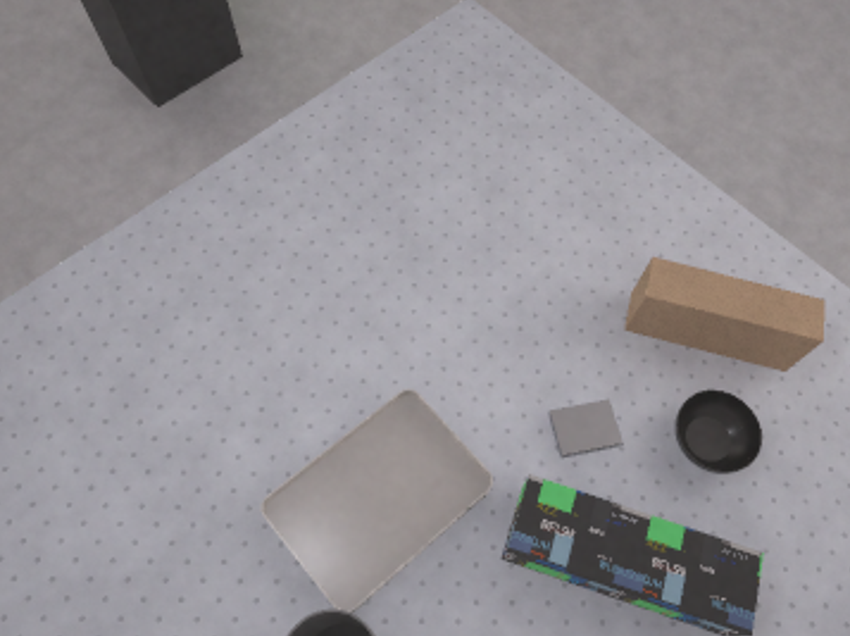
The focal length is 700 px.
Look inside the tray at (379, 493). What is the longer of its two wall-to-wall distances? Around 211 millimeters
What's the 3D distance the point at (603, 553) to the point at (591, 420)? Around 165 millimeters
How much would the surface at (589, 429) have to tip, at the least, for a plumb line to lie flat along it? Around 90°
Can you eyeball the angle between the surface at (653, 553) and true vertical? Around 90°
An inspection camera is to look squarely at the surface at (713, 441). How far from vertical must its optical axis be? Around 0°
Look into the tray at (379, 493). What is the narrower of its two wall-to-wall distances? Around 148 millimeters
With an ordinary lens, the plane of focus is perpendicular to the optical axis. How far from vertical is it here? Around 63°
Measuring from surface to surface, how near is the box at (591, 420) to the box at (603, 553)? Around 46 millimeters
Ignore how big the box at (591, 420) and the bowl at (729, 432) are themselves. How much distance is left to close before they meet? Around 59 millimeters
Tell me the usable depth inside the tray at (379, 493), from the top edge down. Around 16 millimeters
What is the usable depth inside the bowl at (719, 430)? Around 32 millimeters
